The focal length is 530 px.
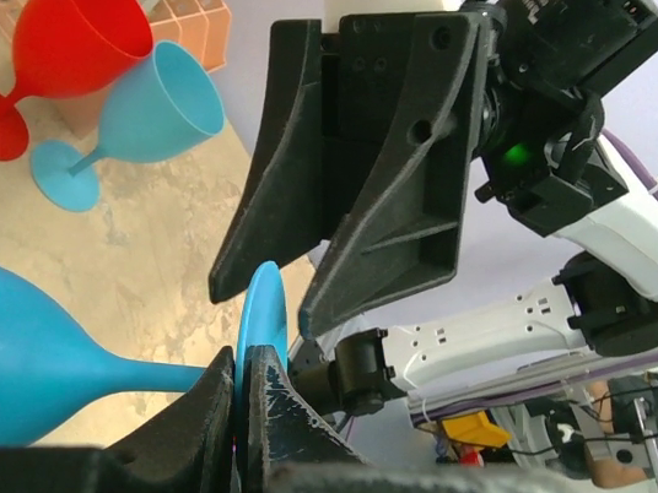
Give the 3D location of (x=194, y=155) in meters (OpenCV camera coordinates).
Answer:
(-0.182, -0.123, 0.700)

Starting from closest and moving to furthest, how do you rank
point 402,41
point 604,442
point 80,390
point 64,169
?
point 80,390 < point 402,41 < point 64,169 < point 604,442

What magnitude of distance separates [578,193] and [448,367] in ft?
1.000

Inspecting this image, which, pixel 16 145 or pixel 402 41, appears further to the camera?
pixel 16 145

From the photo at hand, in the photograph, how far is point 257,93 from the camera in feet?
2.715

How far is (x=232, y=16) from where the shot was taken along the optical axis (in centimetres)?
78.9

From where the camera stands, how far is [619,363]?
2.698ft

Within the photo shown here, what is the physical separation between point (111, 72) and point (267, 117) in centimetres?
22.4

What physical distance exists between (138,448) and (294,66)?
0.587ft

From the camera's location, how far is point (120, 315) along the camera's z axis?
1.584ft

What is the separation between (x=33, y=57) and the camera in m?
0.366

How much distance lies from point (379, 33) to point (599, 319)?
396mm

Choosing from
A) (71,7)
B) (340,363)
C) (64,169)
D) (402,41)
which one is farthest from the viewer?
(340,363)

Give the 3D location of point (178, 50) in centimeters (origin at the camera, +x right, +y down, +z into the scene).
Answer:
(-12.6, -16.3, 43.4)

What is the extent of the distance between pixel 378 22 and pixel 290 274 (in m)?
0.603

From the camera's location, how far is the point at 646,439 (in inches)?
28.11

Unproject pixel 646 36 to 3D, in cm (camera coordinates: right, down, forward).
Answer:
(14.3, -9.6, 25.7)

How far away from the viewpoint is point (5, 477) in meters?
0.031

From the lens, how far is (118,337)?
1.547ft

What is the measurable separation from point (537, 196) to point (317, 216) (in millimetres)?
138

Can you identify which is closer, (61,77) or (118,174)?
(61,77)

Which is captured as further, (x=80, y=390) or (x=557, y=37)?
(x=557, y=37)

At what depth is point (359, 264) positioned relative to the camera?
187 mm
